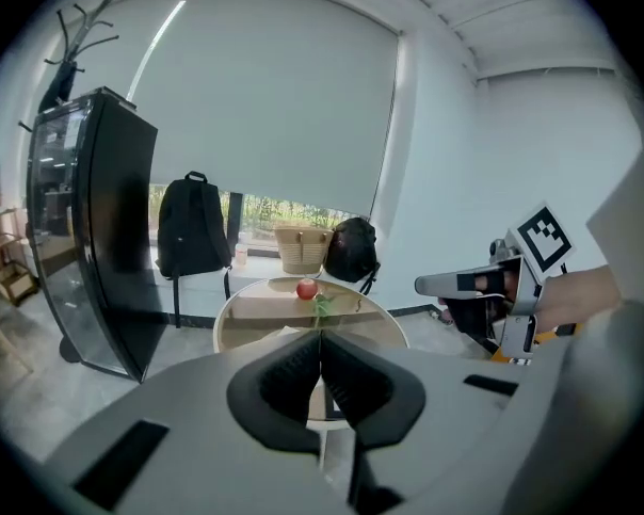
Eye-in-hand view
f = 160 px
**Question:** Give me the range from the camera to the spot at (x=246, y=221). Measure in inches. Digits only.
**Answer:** 38.0

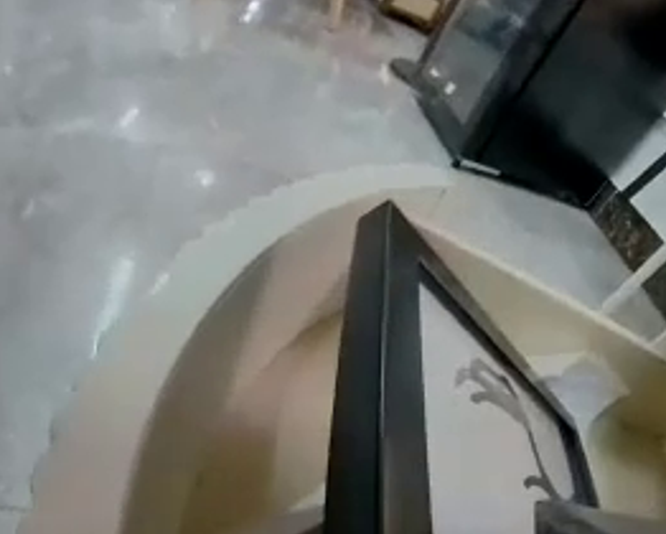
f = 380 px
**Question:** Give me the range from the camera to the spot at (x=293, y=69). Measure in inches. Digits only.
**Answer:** 33.1

